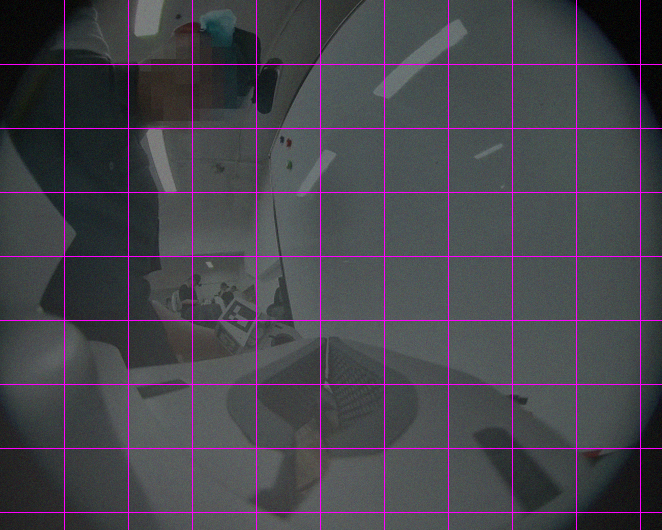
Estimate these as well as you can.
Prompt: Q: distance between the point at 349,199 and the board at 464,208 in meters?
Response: 0.17 metres

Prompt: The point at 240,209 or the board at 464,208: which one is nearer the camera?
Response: The board at 464,208

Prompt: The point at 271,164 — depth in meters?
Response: 0.60 metres

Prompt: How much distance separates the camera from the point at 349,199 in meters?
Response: 0.24 metres

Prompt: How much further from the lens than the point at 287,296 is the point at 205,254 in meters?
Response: 2.06 metres

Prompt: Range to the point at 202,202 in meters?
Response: 2.45 metres

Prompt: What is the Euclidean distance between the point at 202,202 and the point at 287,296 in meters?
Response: 3.34 metres

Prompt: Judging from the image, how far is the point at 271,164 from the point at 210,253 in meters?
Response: 3.00 metres

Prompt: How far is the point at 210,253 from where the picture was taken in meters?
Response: 2.67 metres

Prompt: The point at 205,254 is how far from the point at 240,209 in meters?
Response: 1.22 metres

